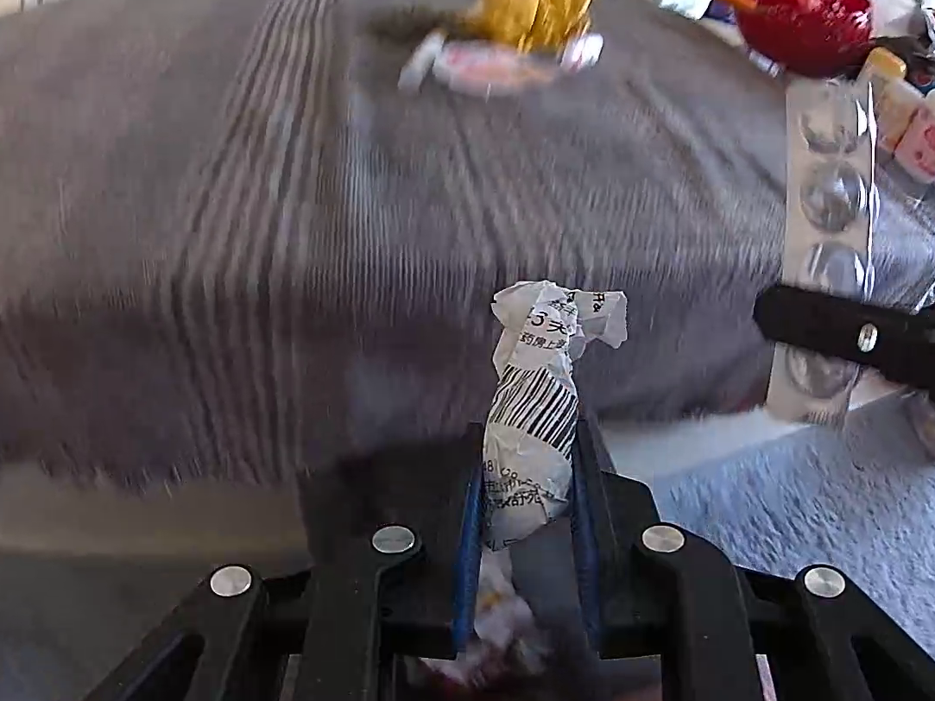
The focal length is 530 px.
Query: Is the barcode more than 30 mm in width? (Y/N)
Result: N.
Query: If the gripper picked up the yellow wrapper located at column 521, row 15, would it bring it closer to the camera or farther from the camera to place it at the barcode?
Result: Closer.
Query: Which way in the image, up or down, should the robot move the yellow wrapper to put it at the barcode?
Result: Down.
